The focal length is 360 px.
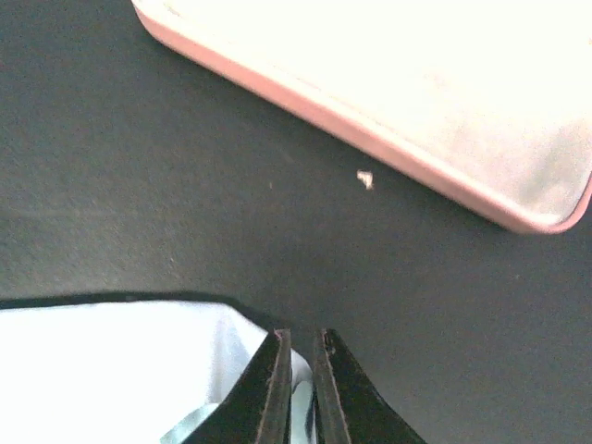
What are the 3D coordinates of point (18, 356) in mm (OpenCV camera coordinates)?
(-80, 39, 105)

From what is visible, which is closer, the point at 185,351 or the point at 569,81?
the point at 185,351

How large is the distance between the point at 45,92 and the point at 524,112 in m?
0.17

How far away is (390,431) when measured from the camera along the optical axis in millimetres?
53

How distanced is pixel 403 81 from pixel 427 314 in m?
0.08

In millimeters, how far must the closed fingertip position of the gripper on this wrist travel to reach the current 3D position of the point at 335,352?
19

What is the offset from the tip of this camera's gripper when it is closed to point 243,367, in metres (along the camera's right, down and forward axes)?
(-0.018, 0.012, 0.017)

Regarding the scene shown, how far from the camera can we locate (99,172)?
11.3 centimetres

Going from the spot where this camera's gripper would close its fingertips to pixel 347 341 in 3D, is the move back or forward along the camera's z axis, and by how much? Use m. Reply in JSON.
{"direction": "forward", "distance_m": 0.026}

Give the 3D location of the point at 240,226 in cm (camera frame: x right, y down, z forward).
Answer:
(-1.7, 0.1, 11.9)

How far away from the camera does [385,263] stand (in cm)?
12.5

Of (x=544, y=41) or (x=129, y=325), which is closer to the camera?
(x=129, y=325)

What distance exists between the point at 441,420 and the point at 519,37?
0.470 feet

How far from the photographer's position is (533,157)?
13.4 cm

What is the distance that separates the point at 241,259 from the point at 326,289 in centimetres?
3.0

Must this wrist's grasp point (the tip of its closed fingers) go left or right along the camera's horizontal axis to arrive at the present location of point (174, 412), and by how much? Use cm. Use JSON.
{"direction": "left", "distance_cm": 3.8}

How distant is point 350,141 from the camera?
0.400 ft

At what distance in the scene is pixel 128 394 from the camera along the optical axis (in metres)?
0.11

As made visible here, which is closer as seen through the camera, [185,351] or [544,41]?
[185,351]

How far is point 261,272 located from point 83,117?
0.07m

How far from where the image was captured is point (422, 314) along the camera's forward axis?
0.13m

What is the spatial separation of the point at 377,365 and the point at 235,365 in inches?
1.90

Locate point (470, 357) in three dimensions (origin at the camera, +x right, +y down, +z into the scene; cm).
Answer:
(6.3, 4.8, 12.8)

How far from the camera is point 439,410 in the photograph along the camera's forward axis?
12.5cm

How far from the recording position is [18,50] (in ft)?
0.37
